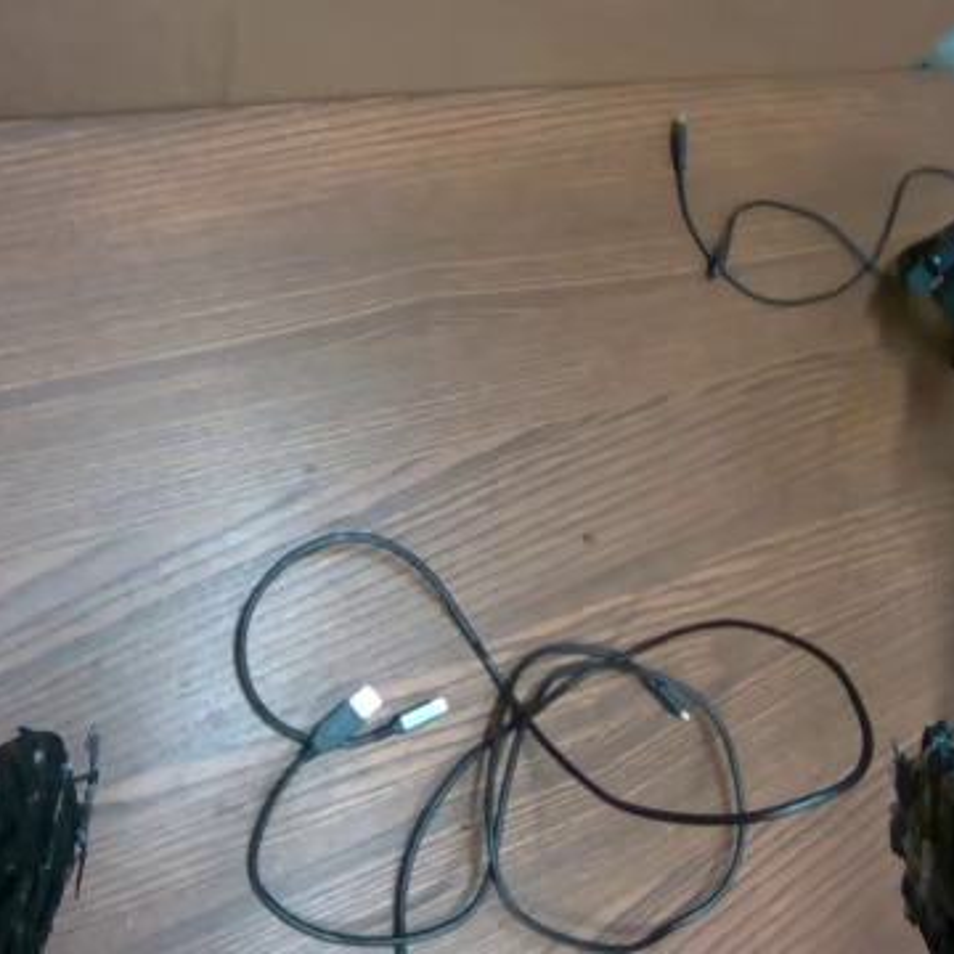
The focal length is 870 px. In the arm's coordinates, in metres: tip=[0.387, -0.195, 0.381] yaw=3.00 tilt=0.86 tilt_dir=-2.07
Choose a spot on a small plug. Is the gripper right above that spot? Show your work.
Small plug: pixel (343, 724)
Spot straight below the gripper: (202, 776)
Error right in the image ≈ 0.068 m
Error up in the image ≈ 0.027 m
Image right, in the arm's axes = (cos(yaw), sin(yaw)) = (cos(3.00), sin(3.00)) = (-0.990, 0.141)
Image up, in the arm's axes = (-sin(yaw), cos(yaw)) = (-0.141, -0.990)
Move = error right · image right + error up · image up = 0.068 · (-0.990, 0.141) + 0.027 · (-0.141, -0.990) = (-0.071, -0.017) m
Goal = tip + move = (0.387, -0.195) + (-0.071, -0.017) = (0.316, -0.212) m
Length of the move = √((-0.071)² + (-0.017)²) = 0.073 m
Lined up (within 0.02 m)? 0.073 ≥ 0.02, so no
